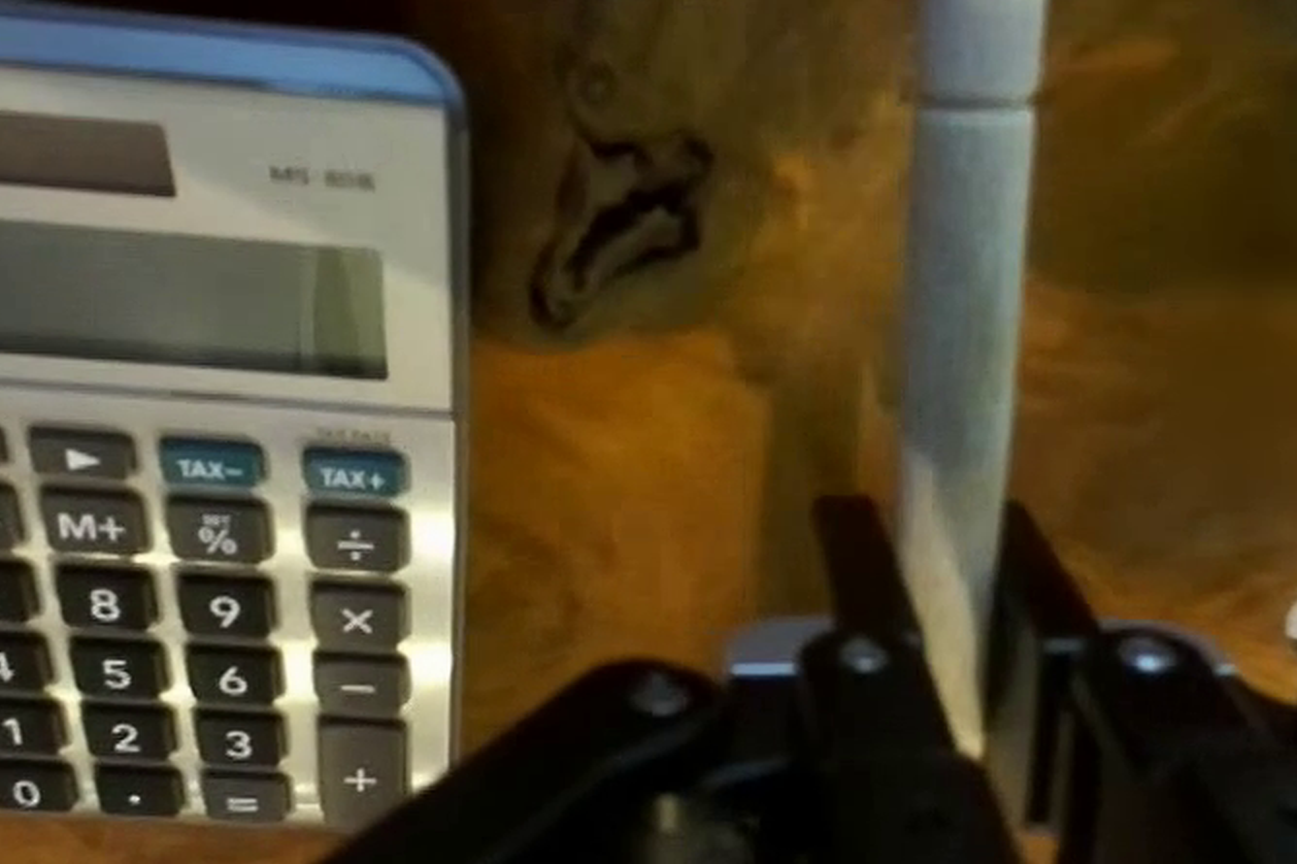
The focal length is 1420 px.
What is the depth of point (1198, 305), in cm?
17.1
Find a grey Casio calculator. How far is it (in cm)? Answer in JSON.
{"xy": [74, 397], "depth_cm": 18.3}
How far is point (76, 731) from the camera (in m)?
0.218
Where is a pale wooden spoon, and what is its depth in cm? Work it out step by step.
Location: (991, 125)
Edges: (909, 235), (1023, 244)
Size in pixels = √((1023 − 909)² + (244 − 235)²) = 114 px
Physical size ≈ 1.1 cm
Distance from the camera = focal length × physical size ÷ size in pixels = 1420 × 1.1 ÷ 114 = 13.7 cm
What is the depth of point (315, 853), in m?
0.248
